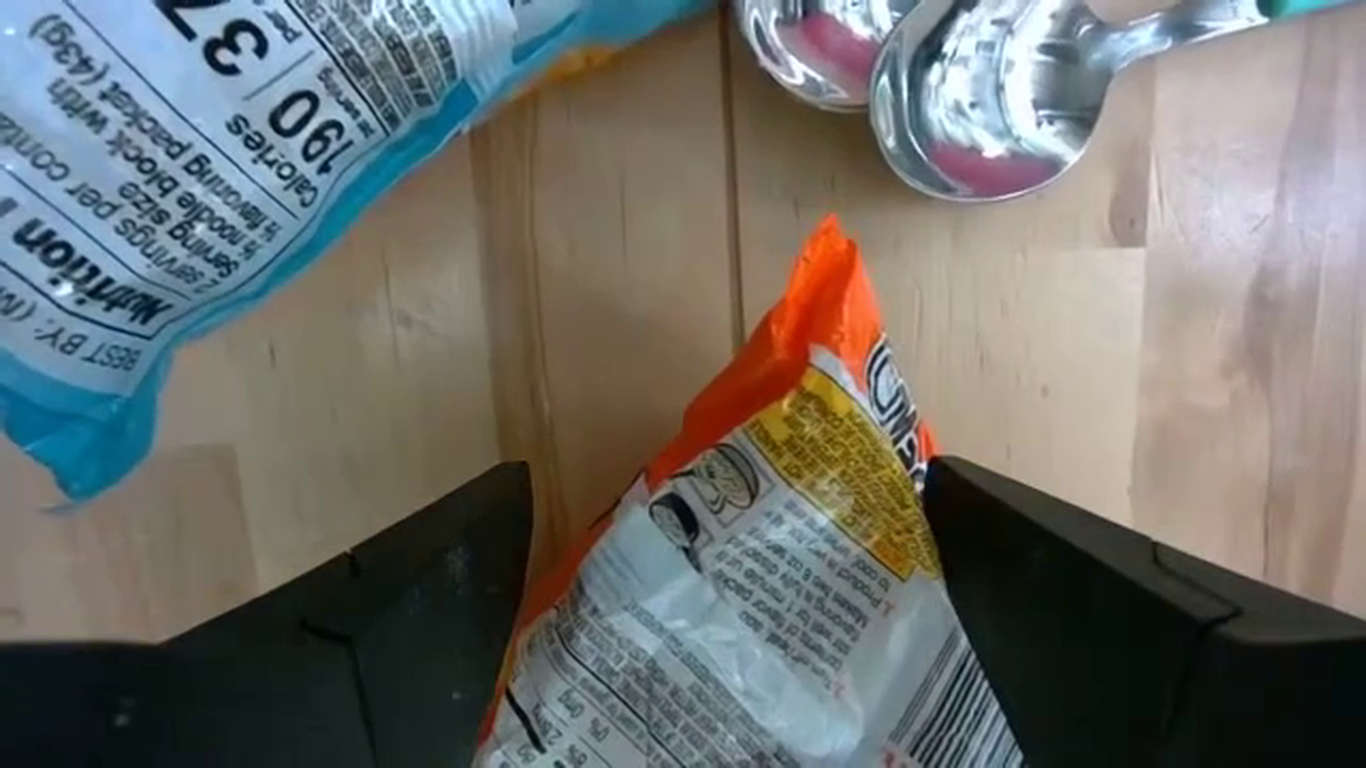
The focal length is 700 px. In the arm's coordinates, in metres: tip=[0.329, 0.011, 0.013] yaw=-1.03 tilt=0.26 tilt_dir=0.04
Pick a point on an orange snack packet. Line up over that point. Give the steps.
Orange snack packet: pixel (780, 577)
Spot straight below the gripper: (750, 504)
Error right in the picture ≈ 0.001 m
Error up in the picture ≈ -0.006 m
Picture right, in the arm's axes = (cos(yaw), sin(yaw)) = (cos(-1.03), sin(-1.03)) = (0.515, -0.857)
Picture up, in the arm's axes = (-sin(yaw), cos(yaw)) = (0.857, 0.515)
Move = error right × picture right + error up × picture up = 0.001 × (0.515, -0.857) + (-0.006) × (0.857, 0.515) = (-0.005, -0.004) m
Goal = tip + move = (0.329, 0.011) + (-0.005, -0.004) = (0.324, 0.007) m
Length of the move = √((-0.005)² + (-0.004)²) = 0.006 m
Lined up before moving (within 0.02 m)? 0.006 < 0.02, so yes
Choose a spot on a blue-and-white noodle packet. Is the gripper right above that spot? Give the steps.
Blue-and-white noodle packet: pixel (235, 158)
Spot straight below the gripper: (750, 504)
Error right in the picture ≈ -0.060 m
Error up in the picture ≈ 0.046 m
Picture right, in the arm's axes = (cos(yaw), sin(yaw)) = (cos(-1.03), sin(-1.03)) = (0.515, -0.857)
Picture up, in the arm's axes = (-sin(yaw), cos(yaw)) = (0.857, 0.515)
Move = error right × picture right + error up × picture up = -0.060 × (0.515, -0.857) + 0.046 × (0.857, 0.515) = (0.009, 0.075) m
Goal = tip + move = (0.329, 0.011) + (0.009, 0.075) = (0.338, 0.086) m
Length of the move = √(0.009² + 0.075²) = 0.076 m
Lined up (within 0.02 m)? 0.076 ≥ 0.02, so no
